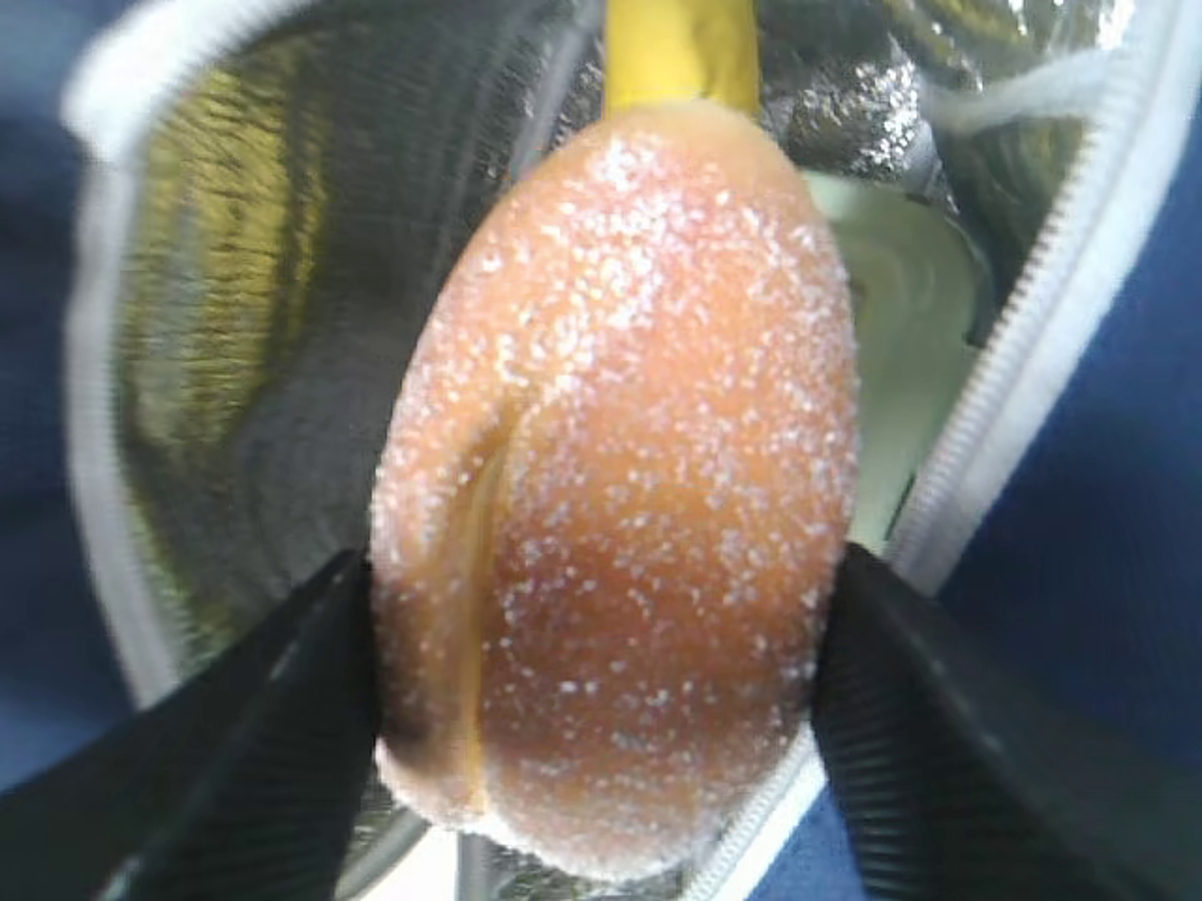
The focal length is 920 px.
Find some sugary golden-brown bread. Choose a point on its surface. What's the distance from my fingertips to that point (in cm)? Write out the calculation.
Where the fingertips would meet: pixel (596, 609), depth ≈ 12.1 cm
Sugary golden-brown bread: pixel (622, 488), depth ≈ 9.5 cm
Forward = object depth - fingertip depth = 9.5 - 12.1 = -2.6 cm
Right of the fingertips ≈ 0.3 cm
Down from the fingertips ≈ -1.8 cm
Straight-line distance = sqrt(forward^2 + right^2 + down^2) = sqrt((-2.6)^2 + 0.3^2 + (-1.8)^2) = 3.2 cm
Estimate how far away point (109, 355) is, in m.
0.158
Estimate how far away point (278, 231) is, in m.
0.230
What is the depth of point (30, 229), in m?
0.141
